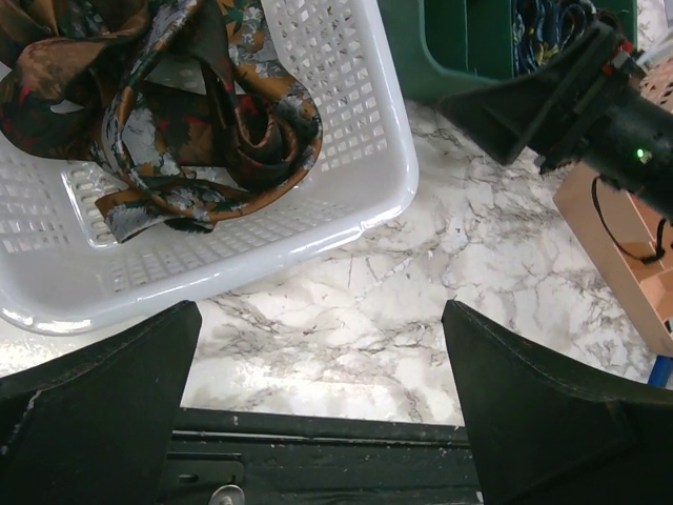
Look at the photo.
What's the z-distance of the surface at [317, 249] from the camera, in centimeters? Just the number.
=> 26.3
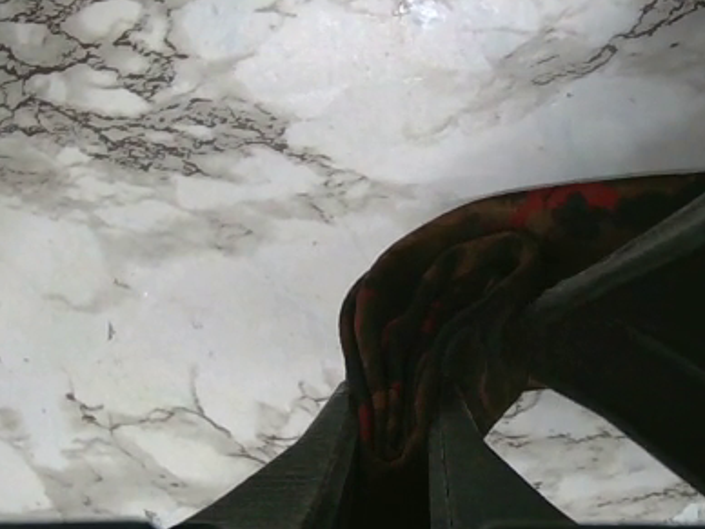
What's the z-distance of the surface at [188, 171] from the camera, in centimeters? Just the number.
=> 22.1
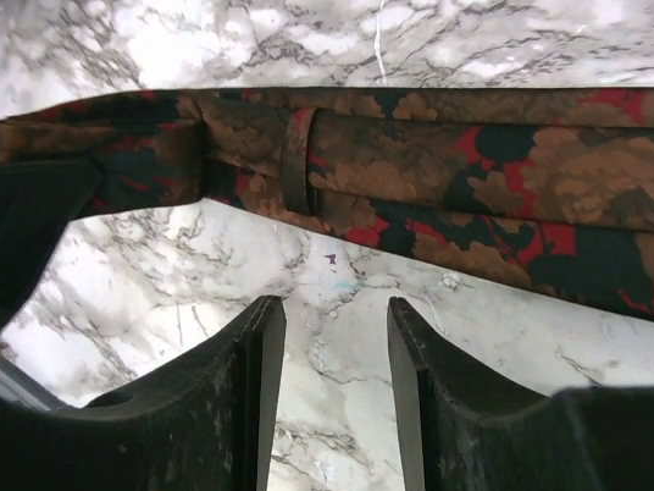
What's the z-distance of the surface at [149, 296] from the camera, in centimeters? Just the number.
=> 33.7
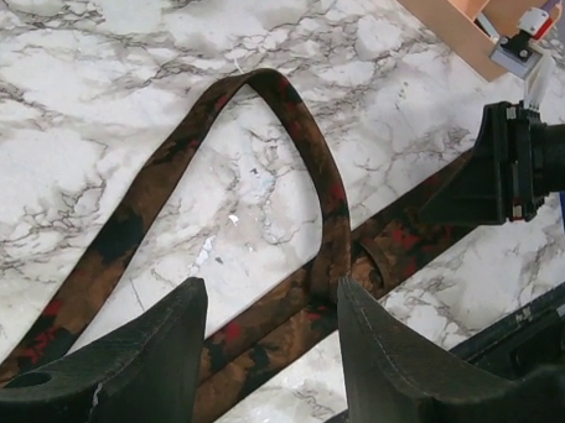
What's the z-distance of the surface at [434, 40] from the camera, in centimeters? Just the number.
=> 57.5
